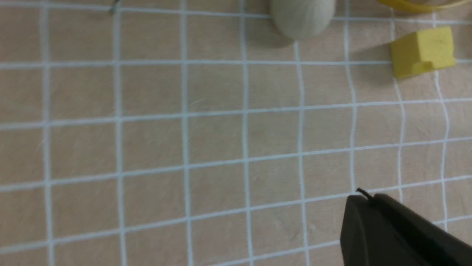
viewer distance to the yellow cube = 27.9 cm
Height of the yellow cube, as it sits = 3.5 cm
